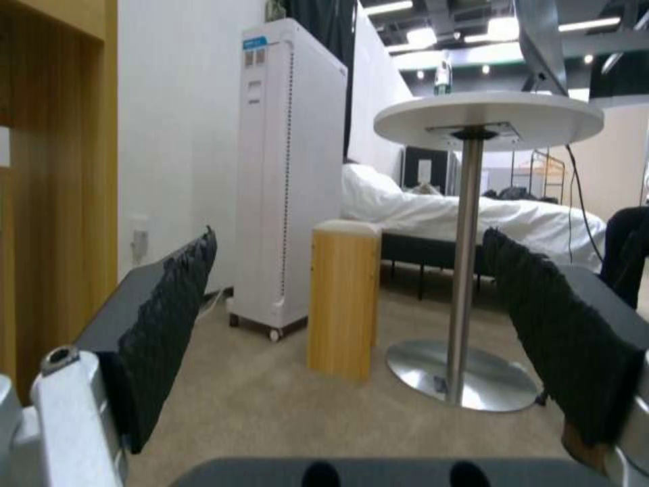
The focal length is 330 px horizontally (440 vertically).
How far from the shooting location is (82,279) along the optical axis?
0.681 m

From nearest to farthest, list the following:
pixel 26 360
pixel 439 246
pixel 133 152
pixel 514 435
pixel 26 360
pixel 514 435
pixel 133 152
pixel 439 246

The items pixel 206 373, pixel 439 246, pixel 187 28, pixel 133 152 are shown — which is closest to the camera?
pixel 206 373

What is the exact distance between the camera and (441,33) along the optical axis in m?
6.021

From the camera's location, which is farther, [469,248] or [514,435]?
[469,248]

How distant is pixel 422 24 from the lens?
5959mm

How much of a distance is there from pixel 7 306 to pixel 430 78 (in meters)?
6.767

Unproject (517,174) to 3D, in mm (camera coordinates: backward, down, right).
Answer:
(-4417, -707, 2609)

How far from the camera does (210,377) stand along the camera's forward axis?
3.576ft

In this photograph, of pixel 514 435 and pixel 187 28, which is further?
pixel 187 28

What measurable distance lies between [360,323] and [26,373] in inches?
36.50

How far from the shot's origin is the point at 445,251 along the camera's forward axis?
2189 millimetres

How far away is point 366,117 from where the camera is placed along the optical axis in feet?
12.146

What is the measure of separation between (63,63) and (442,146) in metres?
1.272

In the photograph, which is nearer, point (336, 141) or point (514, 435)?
point (514, 435)

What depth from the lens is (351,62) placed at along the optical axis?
317.9 centimetres

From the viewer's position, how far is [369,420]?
936 millimetres

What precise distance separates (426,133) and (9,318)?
4.133ft

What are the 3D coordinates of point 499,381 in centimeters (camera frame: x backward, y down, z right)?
(-117.9, 37.3, 63.0)

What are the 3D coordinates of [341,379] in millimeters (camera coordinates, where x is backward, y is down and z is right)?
(-1139, 355, 56)

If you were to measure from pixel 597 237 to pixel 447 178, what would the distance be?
3514 mm

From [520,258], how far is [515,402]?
3.791ft

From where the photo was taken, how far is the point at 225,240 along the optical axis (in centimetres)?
186.9
